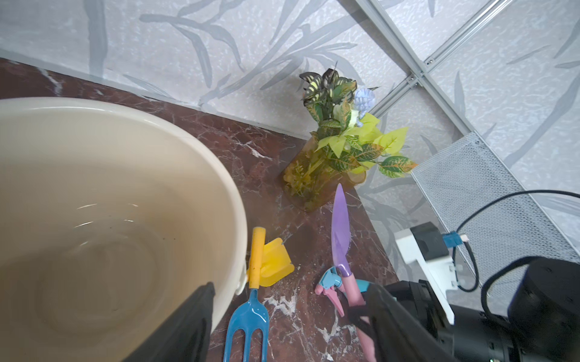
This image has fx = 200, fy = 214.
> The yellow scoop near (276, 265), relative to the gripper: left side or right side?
left
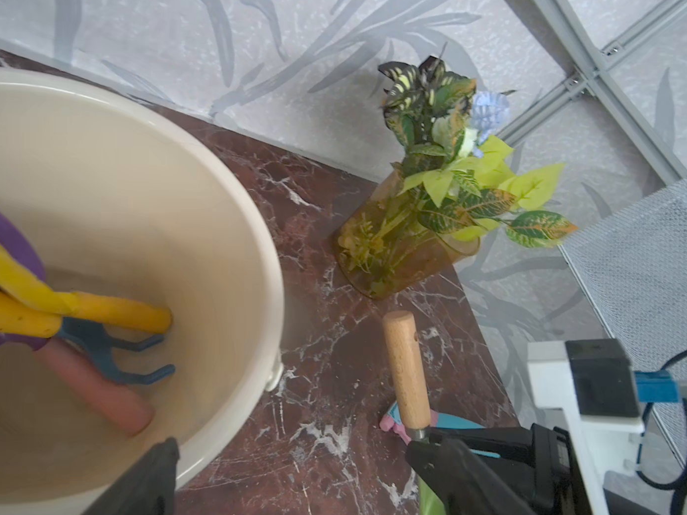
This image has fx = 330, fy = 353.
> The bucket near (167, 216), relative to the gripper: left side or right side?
left
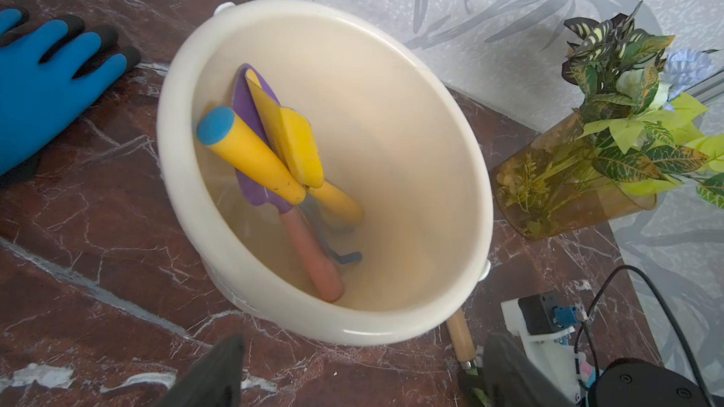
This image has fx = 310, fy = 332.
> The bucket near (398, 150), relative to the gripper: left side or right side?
right
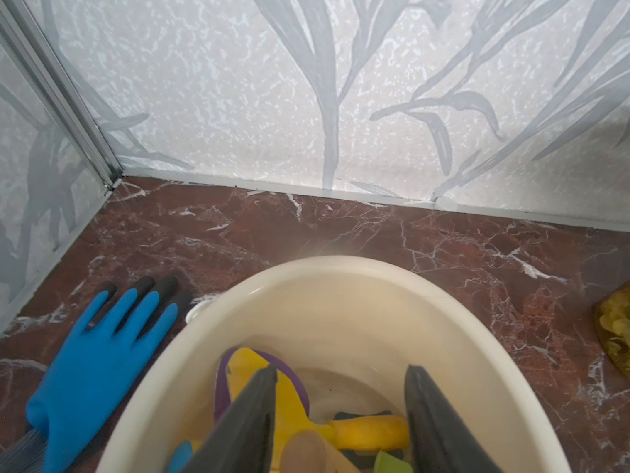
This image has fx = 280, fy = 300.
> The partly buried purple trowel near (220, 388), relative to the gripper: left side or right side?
left
